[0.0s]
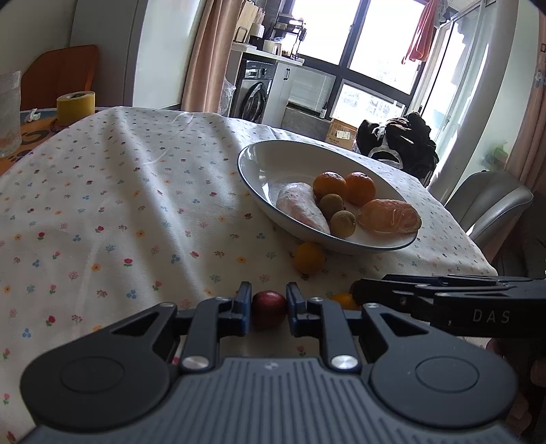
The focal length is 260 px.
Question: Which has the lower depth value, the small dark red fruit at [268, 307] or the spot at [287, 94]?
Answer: the small dark red fruit at [268, 307]

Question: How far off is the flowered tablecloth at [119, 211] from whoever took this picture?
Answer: 20 centimetres

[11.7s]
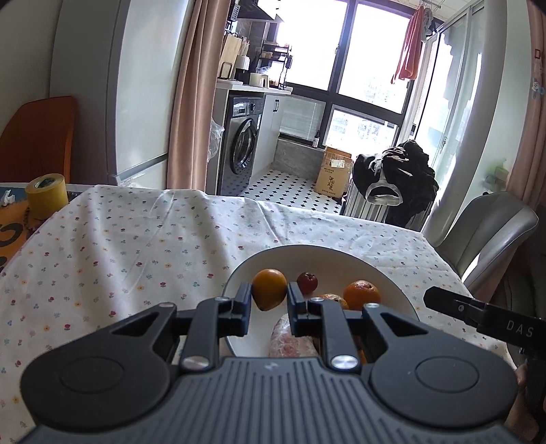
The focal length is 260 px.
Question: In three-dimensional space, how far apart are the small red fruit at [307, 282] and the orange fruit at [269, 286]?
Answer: 15 centimetres

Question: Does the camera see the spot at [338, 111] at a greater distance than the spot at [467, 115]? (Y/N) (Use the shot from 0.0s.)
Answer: Y

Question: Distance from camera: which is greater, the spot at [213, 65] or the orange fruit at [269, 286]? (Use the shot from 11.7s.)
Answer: the spot at [213, 65]

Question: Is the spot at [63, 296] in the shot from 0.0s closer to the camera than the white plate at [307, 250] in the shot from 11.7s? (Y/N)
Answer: Y

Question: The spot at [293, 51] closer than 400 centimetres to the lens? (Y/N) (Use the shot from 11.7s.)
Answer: Y

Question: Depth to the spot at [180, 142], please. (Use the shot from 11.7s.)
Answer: 108 centimetres

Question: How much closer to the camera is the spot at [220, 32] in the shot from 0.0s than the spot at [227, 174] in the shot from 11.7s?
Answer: 83 centimetres

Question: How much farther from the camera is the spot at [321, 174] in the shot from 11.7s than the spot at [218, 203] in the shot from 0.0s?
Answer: 216 centimetres

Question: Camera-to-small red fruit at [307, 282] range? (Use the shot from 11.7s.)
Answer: 28 centimetres

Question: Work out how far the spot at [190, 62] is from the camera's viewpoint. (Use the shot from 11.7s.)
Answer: 90 centimetres

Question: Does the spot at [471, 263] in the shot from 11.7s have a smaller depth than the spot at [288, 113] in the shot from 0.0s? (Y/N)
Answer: Y

